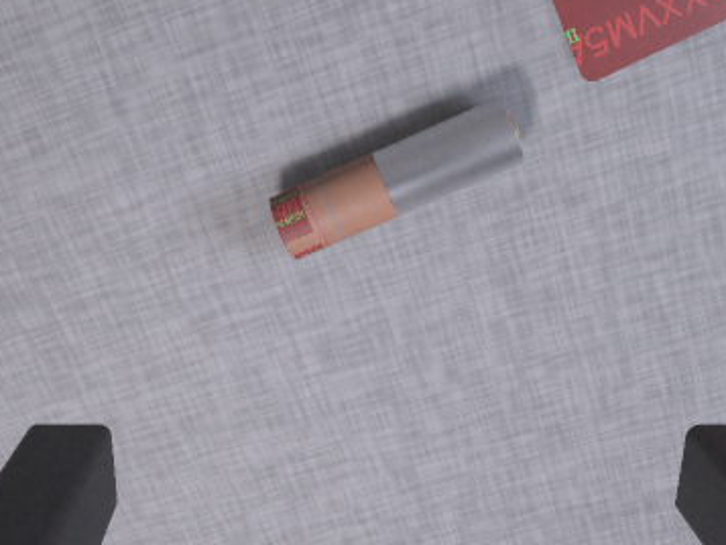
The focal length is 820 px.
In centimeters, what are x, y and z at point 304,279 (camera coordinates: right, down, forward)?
(-1.7, 0.2, 23.5)

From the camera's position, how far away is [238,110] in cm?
21.8

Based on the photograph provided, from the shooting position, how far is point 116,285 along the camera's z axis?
0.767 ft

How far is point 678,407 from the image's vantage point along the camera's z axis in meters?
0.25

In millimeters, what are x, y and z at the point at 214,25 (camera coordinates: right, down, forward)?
(-39, -65, 211)

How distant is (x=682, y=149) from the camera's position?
226 mm

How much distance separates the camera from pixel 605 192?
229mm

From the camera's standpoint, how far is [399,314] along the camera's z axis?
0.24m

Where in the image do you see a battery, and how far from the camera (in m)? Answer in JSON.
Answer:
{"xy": [397, 179], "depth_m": 0.207}

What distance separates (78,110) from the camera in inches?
8.55

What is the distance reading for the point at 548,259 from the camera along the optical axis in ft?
0.77
